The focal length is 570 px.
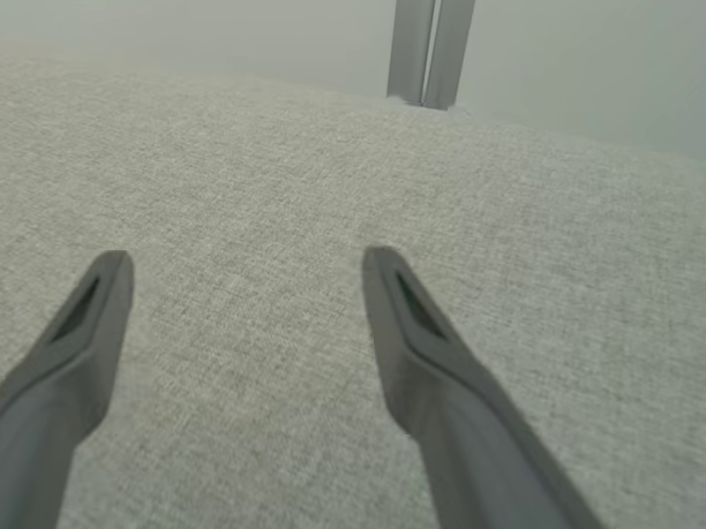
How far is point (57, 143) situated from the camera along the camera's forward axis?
0.743 feet

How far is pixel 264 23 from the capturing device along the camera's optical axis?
0.63m

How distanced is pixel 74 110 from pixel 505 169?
0.20 m

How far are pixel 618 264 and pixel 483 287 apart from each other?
45 millimetres

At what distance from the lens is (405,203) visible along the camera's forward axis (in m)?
0.21

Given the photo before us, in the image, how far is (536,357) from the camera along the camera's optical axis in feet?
0.50

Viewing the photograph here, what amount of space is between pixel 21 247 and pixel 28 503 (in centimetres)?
13.2

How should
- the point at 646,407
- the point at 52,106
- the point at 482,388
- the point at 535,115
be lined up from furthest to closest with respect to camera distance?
the point at 535,115, the point at 52,106, the point at 646,407, the point at 482,388

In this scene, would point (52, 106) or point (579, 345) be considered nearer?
point (579, 345)

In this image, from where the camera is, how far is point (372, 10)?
0.59 m

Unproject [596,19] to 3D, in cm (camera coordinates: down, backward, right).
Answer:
(-21.6, -53.5, 21.1)

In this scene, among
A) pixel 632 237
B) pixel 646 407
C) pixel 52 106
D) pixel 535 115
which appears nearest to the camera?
pixel 646 407

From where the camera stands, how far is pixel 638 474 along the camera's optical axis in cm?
13.0

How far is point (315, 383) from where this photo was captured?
0.453ft

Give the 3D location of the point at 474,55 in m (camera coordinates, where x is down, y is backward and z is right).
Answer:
(-0.207, -0.586, 0.119)

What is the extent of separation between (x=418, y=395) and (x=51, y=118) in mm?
238

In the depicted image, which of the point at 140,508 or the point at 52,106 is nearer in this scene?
the point at 140,508

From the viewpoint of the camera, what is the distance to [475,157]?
24.7cm

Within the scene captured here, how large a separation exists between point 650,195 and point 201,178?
0.16 metres

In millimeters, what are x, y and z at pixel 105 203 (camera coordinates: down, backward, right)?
(-21, -190, -87)

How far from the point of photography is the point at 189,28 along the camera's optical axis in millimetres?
662

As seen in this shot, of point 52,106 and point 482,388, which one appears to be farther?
point 52,106
